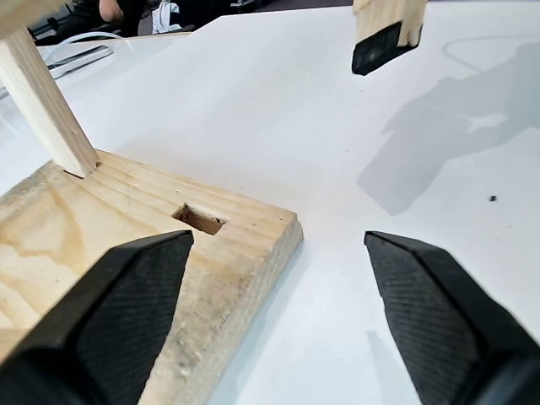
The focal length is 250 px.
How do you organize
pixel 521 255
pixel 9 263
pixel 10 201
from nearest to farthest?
pixel 521 255 < pixel 9 263 < pixel 10 201

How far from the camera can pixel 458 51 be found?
0.259 m

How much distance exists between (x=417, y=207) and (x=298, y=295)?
0.087 m

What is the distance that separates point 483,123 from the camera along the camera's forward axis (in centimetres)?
18.3

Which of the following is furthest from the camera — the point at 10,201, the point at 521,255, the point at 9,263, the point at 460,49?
the point at 460,49

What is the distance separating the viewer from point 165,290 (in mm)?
81

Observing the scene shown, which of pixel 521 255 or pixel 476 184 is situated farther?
pixel 476 184

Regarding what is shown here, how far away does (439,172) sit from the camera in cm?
16.3

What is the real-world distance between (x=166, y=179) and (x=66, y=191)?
82 millimetres

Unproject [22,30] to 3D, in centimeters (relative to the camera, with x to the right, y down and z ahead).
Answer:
(-15.6, -11.7, 15.2)

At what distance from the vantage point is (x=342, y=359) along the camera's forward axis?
10.8cm

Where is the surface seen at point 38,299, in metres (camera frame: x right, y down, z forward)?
(-0.118, 0.039, 0.127)

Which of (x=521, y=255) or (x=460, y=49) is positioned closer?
(x=521, y=255)

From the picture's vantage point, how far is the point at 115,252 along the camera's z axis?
6.9cm

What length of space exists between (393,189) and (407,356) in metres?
0.113

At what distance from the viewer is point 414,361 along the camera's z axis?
0.224ft

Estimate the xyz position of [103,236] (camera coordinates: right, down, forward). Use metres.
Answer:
(-0.100, 0.009, 0.149)

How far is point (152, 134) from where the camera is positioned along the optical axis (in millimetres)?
272

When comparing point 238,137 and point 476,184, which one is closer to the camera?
point 476,184

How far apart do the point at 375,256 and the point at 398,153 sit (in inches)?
4.69

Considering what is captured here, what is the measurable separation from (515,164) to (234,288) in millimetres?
181

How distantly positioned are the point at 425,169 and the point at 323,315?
0.385 ft

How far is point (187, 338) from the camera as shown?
0.105 metres
